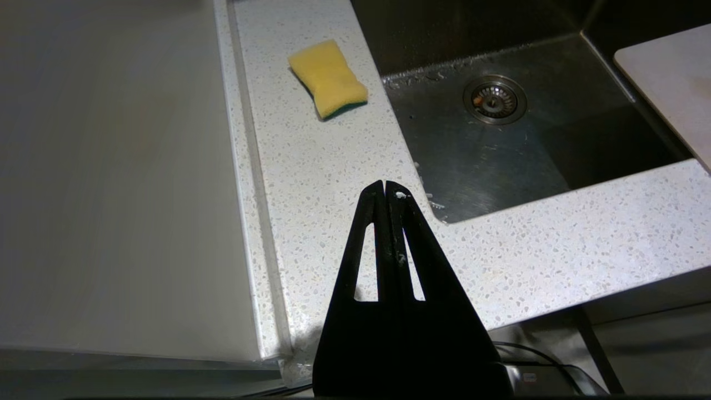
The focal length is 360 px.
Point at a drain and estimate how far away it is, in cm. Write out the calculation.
Location: (495, 98)
Opposite edges: (463, 99), (526, 99)
Size in pixels = 526 − 463 = 63 px
Physical size ≈ 11.7 cm
Distance from the camera = focal length × physical size ÷ size in pixels = 360 × 11.7 ÷ 63 = 66.9 cm
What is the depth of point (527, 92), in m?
0.684
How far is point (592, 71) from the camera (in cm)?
67.8
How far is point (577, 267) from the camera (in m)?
0.321
